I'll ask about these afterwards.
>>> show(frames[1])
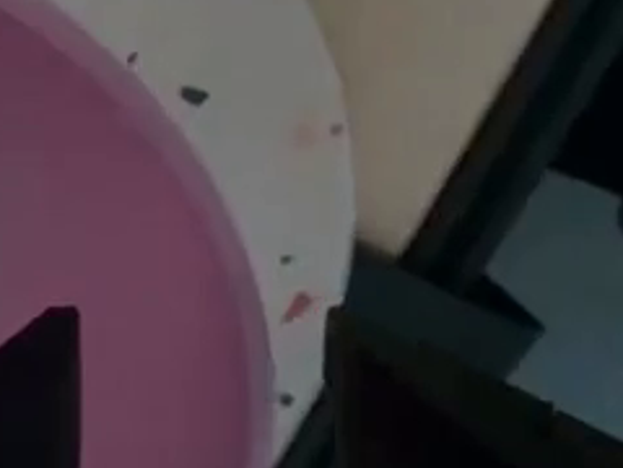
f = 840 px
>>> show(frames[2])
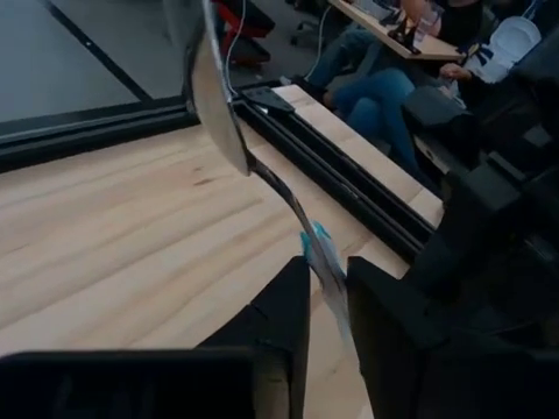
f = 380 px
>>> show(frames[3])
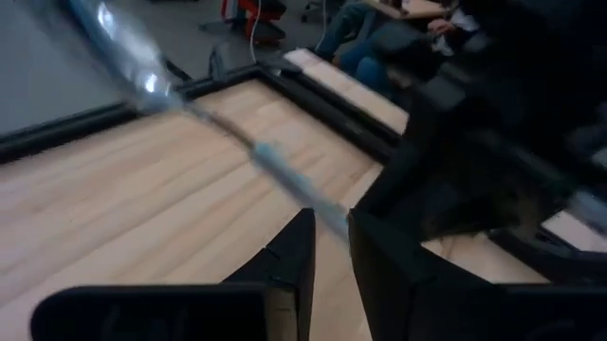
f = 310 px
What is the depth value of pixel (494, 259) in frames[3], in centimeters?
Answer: approximately 39.0cm
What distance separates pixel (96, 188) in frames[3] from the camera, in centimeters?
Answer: approximately 29.7cm
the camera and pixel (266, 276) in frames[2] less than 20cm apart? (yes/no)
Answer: no
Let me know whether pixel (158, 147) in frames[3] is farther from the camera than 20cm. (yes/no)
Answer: yes
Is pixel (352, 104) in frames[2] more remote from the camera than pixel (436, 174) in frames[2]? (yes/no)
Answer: yes
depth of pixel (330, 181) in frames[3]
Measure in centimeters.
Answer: approximately 40.1cm
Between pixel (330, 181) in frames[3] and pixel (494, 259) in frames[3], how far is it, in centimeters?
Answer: approximately 23.2cm
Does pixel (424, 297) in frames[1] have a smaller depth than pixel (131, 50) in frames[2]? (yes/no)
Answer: yes
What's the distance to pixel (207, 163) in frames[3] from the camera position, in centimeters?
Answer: approximately 36.1cm
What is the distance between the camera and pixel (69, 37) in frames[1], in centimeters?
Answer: approximately 15.4cm
